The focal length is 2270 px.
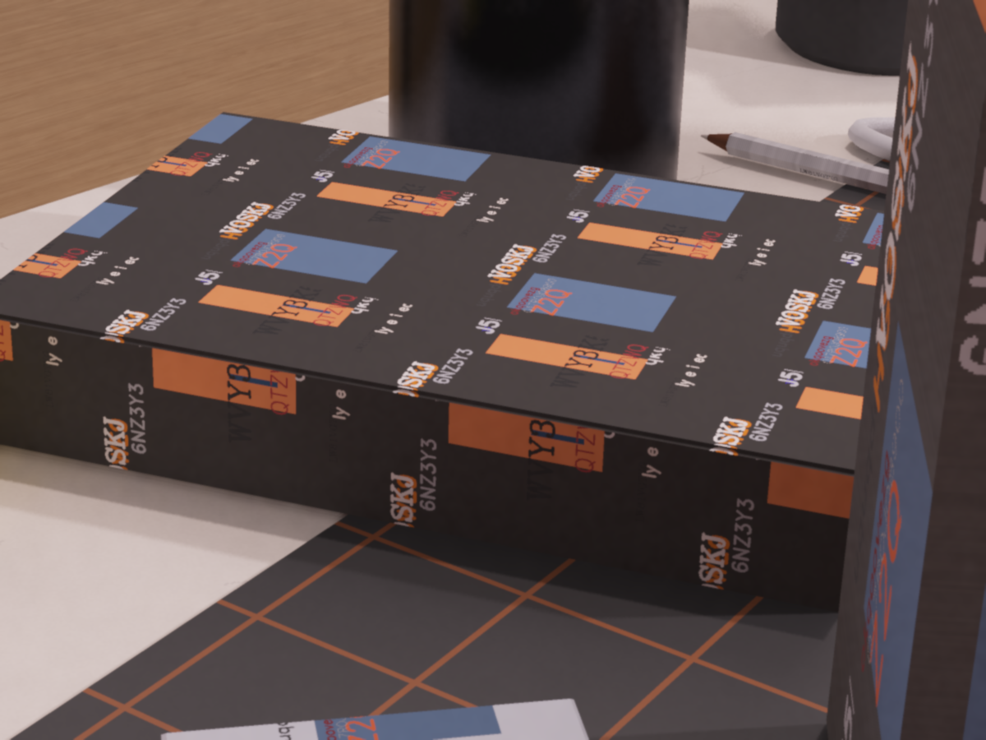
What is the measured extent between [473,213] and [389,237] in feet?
0.085

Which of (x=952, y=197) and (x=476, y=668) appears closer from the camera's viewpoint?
(x=952, y=197)

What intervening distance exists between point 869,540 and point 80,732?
0.150 meters

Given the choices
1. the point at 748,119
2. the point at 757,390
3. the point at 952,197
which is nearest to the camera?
the point at 952,197

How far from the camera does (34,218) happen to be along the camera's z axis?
639 millimetres

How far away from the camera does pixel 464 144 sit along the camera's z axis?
0.634m

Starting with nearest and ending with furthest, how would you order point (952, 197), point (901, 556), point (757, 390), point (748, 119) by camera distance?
point (952, 197) < point (901, 556) < point (757, 390) < point (748, 119)

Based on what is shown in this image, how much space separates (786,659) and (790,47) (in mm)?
381

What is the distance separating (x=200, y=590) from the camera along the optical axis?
467mm

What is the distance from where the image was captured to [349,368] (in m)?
0.484

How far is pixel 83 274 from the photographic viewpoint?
0.523m

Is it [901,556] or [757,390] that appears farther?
[757,390]

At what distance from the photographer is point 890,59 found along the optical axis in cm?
76.3

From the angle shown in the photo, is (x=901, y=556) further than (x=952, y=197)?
Yes

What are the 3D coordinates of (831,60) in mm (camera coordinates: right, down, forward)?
(115, -105, 770)

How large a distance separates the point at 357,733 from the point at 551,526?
11.3 cm

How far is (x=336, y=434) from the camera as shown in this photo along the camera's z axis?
0.486 metres

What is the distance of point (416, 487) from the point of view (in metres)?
0.485

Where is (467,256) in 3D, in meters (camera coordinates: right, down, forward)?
(-0.006, -0.027, 0.538)

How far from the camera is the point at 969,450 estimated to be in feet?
0.991

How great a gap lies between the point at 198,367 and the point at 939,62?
21.4cm

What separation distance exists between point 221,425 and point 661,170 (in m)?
0.204

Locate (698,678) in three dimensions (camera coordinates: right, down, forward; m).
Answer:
(0.040, 0.060, 0.441)
